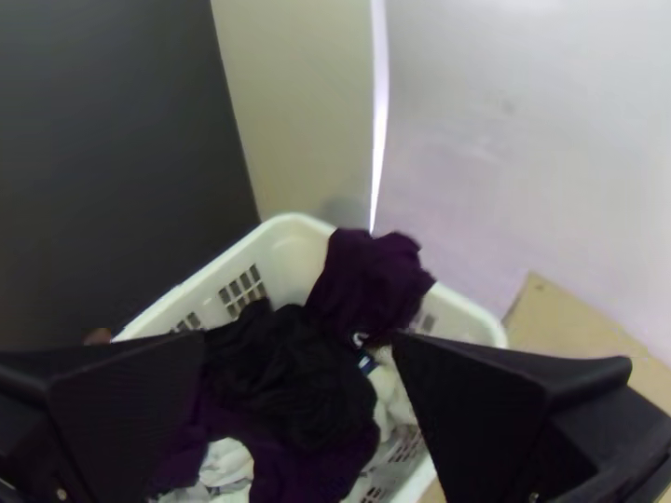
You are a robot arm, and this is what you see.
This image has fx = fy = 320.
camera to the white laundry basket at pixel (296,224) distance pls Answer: In camera coordinates, the white laundry basket at pixel (296,224) has a depth of 52.8 centimeters.
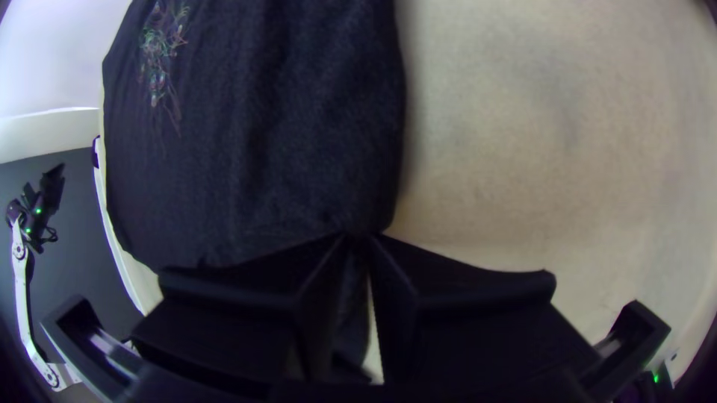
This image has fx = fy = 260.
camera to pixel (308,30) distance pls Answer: In camera coordinates, pixel (308,30) has a depth of 11.3 centimeters.
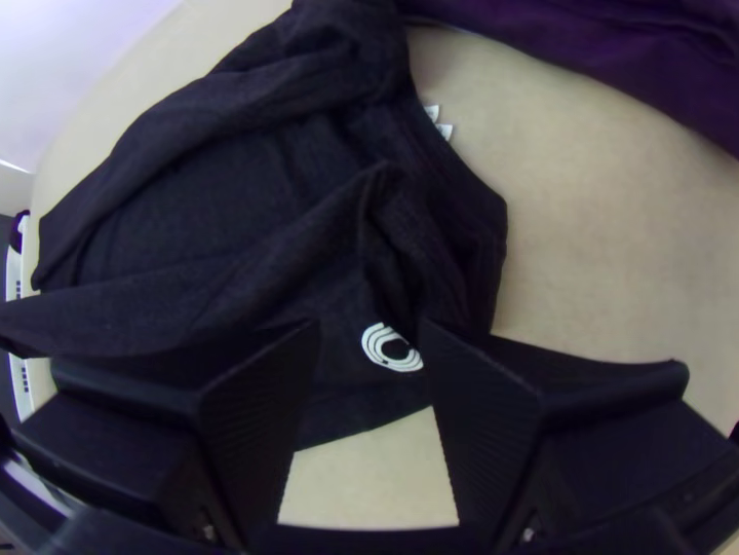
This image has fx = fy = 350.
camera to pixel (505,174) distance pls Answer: In camera coordinates, pixel (505,174) has a depth of 16.4 centimeters.
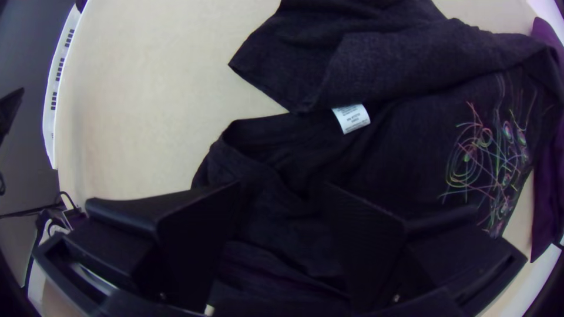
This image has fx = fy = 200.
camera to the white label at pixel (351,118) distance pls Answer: In camera coordinates, the white label at pixel (351,118) has a depth of 11.2 centimeters.
